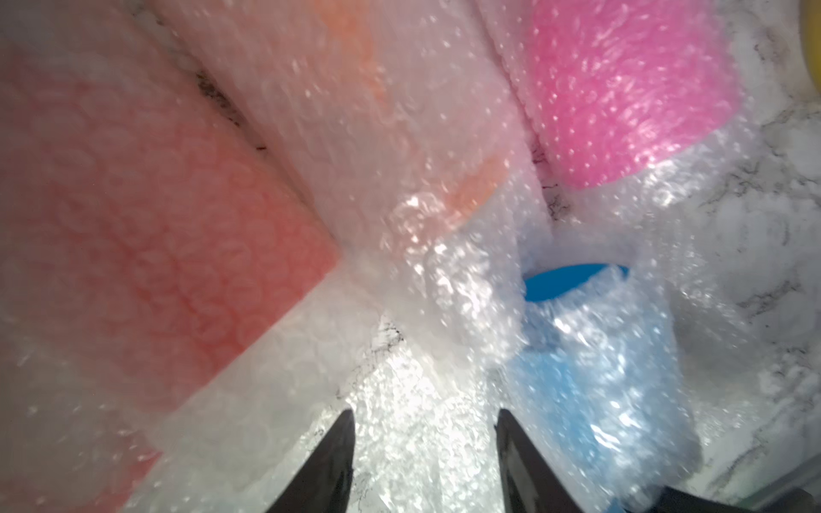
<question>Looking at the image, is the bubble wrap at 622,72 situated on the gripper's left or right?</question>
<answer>right</answer>
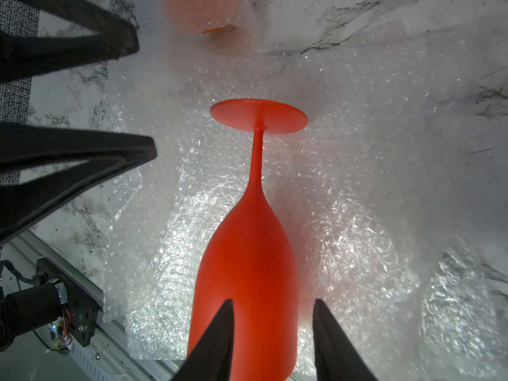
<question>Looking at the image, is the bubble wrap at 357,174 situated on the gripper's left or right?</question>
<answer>right</answer>
